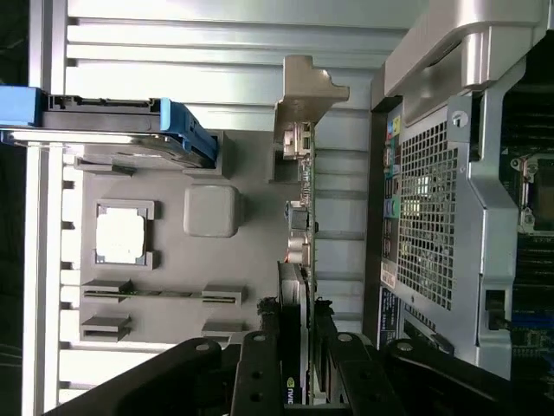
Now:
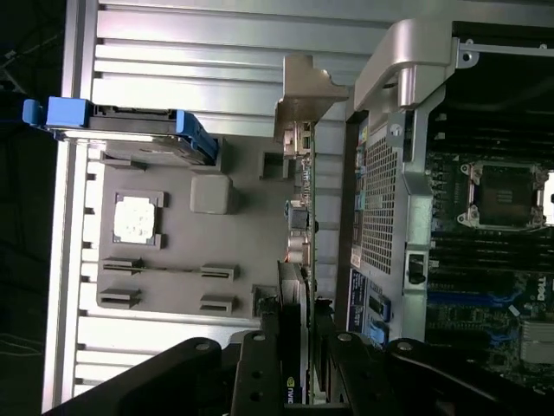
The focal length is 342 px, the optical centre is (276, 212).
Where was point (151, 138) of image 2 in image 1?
[129, 138]
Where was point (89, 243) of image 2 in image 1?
[69, 264]
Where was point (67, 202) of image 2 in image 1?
[41, 215]
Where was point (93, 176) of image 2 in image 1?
[71, 184]
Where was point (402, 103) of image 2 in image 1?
[469, 82]
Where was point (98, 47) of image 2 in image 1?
[70, 28]
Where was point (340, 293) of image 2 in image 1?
[368, 315]
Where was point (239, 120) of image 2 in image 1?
[245, 112]
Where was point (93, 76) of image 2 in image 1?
[66, 64]
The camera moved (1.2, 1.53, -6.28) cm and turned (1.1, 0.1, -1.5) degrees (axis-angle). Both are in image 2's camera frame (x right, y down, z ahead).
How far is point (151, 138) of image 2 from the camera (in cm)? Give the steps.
Match in image 1: (129, 138)
Lens distortion: small
Corrected for the turn = (129, 138) rotated by (-1.1, -0.1, 1.5) degrees = (131, 141)
Parallax in x = 131 − 151 = -20 px
Pixels from centre = 131 − 276 = -145 px
Depth = (focal length × move right − pixels from centre × move ahead) ÷ parallax = (342 × 1.2 − (-145) × (-6.28)) ÷ (-20) = (410.4 − 910.6) ÷ (-20) = -500.2 ÷ (-20) = 25.0 cm
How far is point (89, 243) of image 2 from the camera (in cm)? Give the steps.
Match in image 1: (69, 264)
Lens distortion: small
Corrected for the turn = (69, 264) rotated by (-1.1, -0.1, 1.5) degrees = (66, 265)
Parallax in x = 66 − 89 = -23 px
Pixels from centre = 66 − 276 = -210 px
Depth = (focal length × move right − pixels from centre × move ahead) ÷ parallax = (342 × 1.2 − (-210) × (-6.28)) ÷ (-23) = (410.4 − 1318.8) ÷ (-23) = -908.4 ÷ (-23) = 39.5 cm
